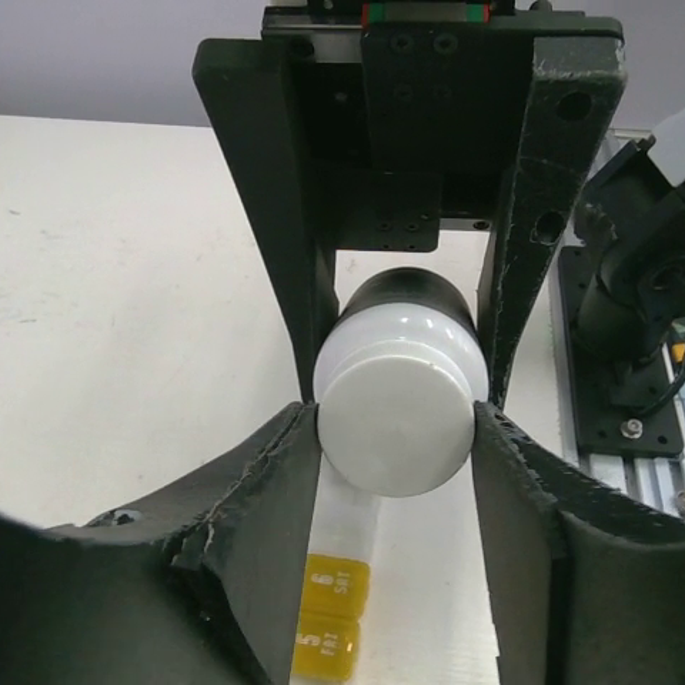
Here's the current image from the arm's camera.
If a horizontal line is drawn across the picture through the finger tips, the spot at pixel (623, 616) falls below it.
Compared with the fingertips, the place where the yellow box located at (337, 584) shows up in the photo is lower.
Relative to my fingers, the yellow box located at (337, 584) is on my left.
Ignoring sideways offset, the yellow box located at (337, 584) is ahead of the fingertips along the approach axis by 1.1 centimeters.
